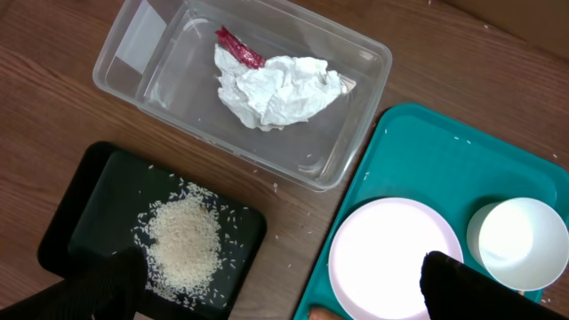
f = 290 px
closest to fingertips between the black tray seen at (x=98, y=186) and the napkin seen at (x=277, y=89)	The napkin
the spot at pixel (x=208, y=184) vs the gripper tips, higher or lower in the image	Higher
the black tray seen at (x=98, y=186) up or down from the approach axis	Down
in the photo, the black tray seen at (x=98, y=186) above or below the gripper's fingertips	Above
